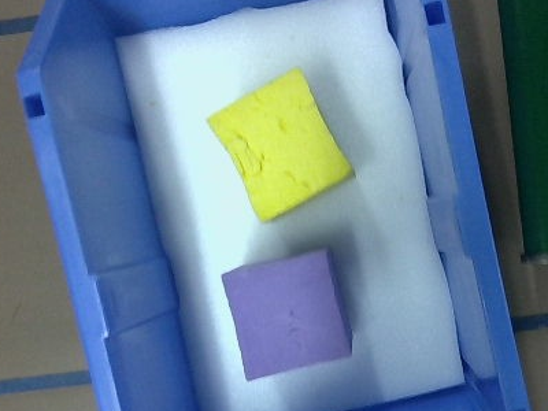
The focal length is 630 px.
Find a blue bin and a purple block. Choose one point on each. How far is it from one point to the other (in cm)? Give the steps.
Blue bin: pixel (78, 219), depth ~ 29.7 cm
Purple block: pixel (285, 314), depth ~ 34.0 cm
Gap across the image ~ 10.4 cm
Depth gap = 34.0 - 29.7 = 4.3 cm
Distance = sqrt(gap across the image**2 + depth gap**2) = sqrt(10.4**2 + 4.3**2) = 11.3 cm
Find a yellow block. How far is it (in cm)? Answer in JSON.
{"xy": [280, 144], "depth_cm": 33.7}
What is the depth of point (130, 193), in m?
0.368
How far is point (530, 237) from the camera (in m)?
0.364
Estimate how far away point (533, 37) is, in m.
0.353
